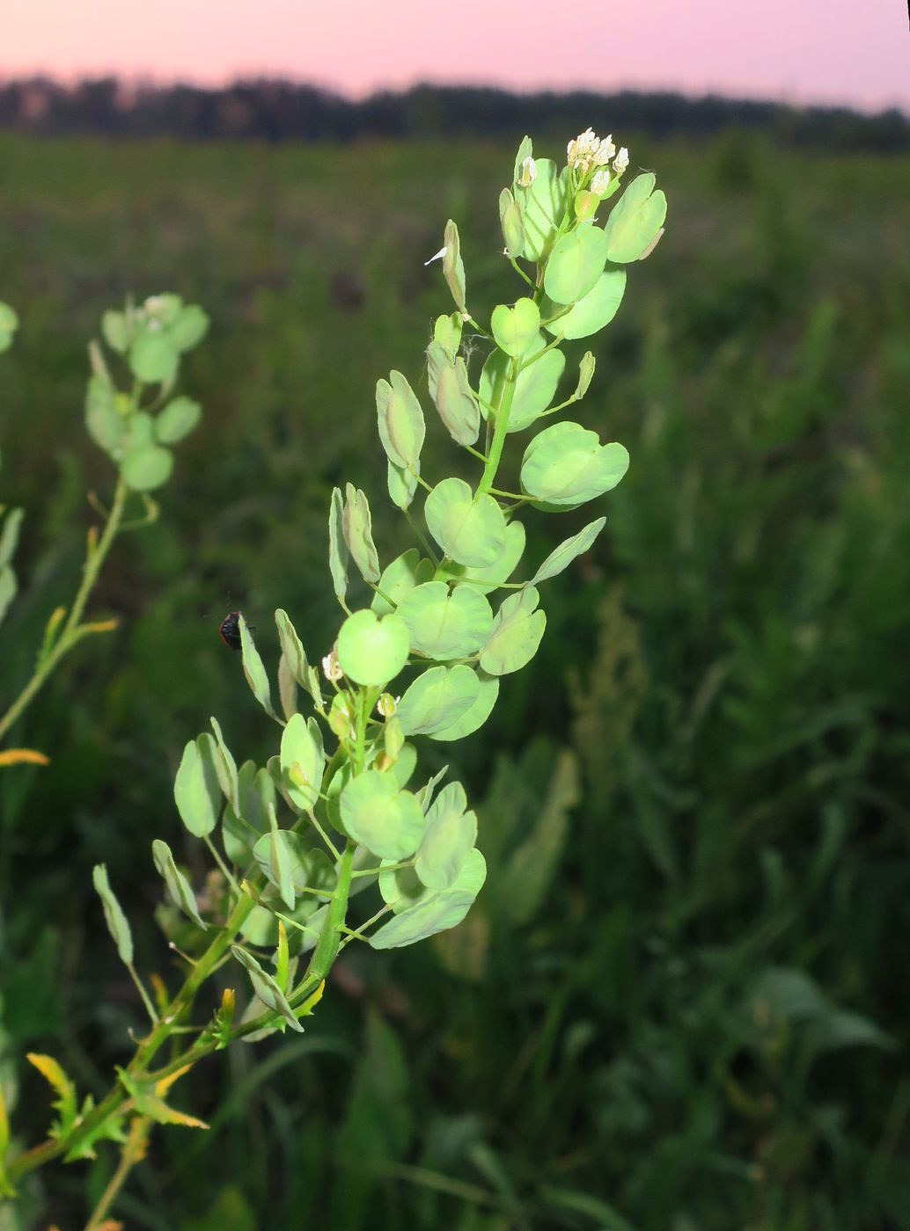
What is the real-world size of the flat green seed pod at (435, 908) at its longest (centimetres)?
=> 1.5 cm.
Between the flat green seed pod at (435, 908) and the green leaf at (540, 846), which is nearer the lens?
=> The flat green seed pod.
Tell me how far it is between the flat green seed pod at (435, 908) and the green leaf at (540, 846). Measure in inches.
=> 8.8 in.
